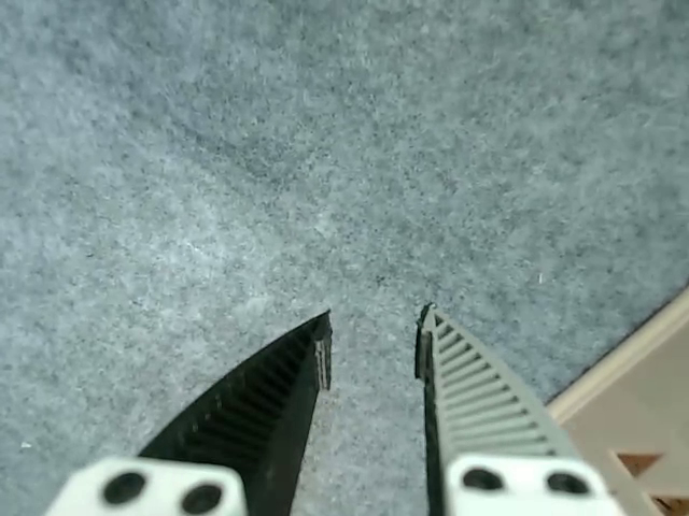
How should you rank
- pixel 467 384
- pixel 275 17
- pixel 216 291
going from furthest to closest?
pixel 216 291, pixel 275 17, pixel 467 384

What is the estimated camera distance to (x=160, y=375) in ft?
0.500

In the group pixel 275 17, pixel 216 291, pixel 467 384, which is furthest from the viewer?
pixel 216 291

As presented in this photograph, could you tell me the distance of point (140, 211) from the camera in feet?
0.450

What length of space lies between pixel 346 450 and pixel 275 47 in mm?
124

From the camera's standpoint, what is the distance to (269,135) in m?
0.131

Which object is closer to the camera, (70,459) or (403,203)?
(403,203)

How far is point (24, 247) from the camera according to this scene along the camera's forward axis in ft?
0.461

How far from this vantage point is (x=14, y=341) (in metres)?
0.149

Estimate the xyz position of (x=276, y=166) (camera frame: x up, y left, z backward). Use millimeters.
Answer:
(26, 19, -134)

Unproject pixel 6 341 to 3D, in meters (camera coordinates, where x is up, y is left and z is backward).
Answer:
(-0.025, 0.103, -0.149)

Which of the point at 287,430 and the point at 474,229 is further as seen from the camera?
the point at 474,229

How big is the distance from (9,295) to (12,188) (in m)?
0.033

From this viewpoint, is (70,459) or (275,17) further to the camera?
(70,459)

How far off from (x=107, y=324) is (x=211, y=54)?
0.084 m

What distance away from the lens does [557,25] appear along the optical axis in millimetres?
124

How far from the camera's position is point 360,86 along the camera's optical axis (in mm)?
128

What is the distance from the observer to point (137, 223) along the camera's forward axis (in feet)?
0.454

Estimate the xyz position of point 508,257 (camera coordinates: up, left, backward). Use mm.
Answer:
(0, -48, -141)

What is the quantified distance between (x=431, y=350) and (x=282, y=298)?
52 millimetres

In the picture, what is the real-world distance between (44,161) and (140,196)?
2.7 cm

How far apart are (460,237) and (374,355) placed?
0.045 m

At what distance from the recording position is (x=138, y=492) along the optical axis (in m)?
0.071
